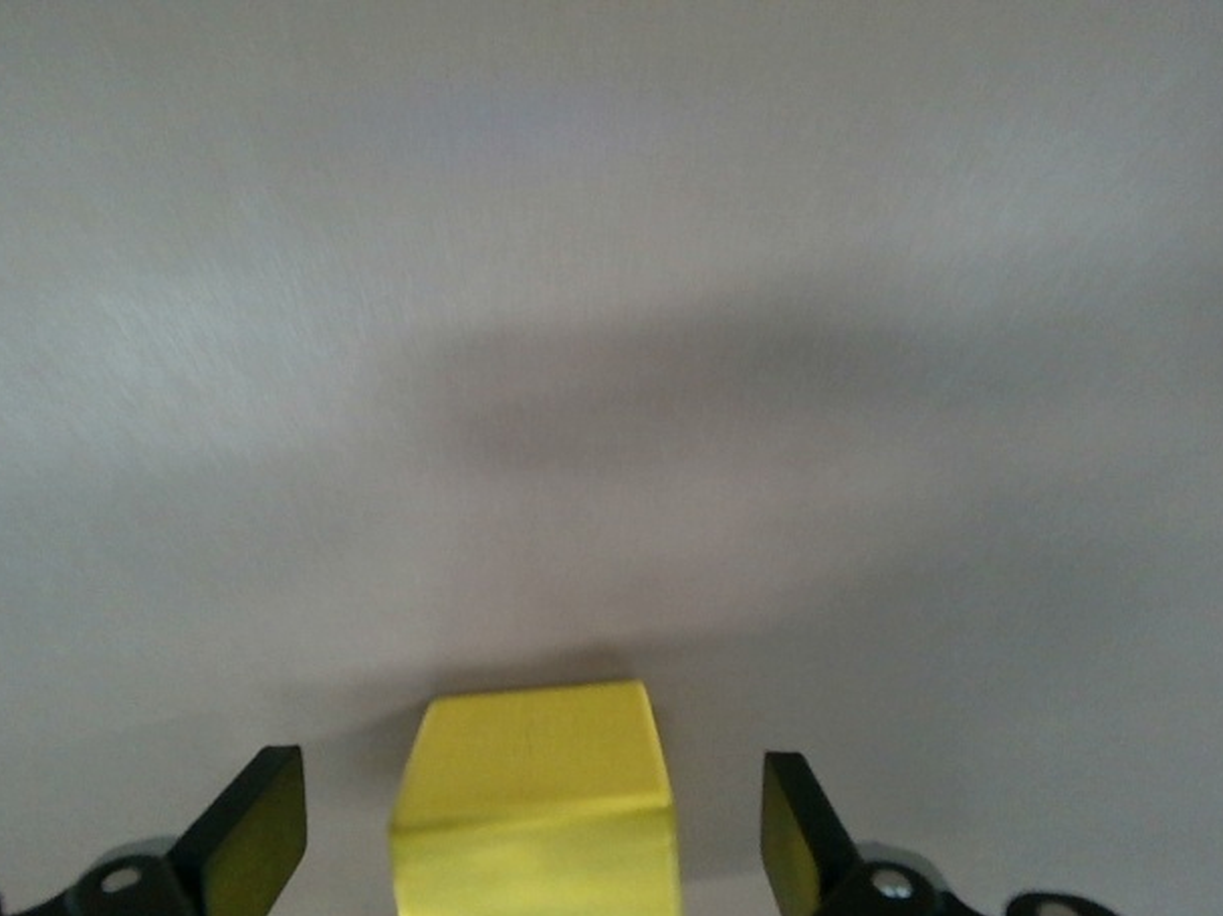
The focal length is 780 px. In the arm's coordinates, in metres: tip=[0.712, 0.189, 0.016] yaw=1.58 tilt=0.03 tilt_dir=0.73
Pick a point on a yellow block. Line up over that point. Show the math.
Yellow block: at (537, 828)
Where the gripper would land: (540, 771)
Offset right in the image ≈ 0.000 m
Offset up in the image ≈ 0.007 m, after correcting for the viewing angle (in raw pixels, the point is below the landing spot)
Image right, in the arm's axes = (cos(yaw), sin(yaw)) = (cos(1.58), sin(1.58)) = (-0.009, 1.000)
Image up, in the arm's axes = (-sin(yaw), cos(yaw)) = (-1.000, -0.009)
Move = offset right · image right + offset up · image up = 0.000 · (-0.009, 1.000) + 0.007 · (-1.000, -0.009) = (-0.007, 0.000) m
Goal = tip + move = (0.712, 0.189) + (-0.007, 0.000) = (0.705, 0.189) m
Length of the move = √((-0.007)² + 0.000²) = 0.007 m
Lined up to begin with (within 0.02 m)? 0.007 < 0.02, so yes
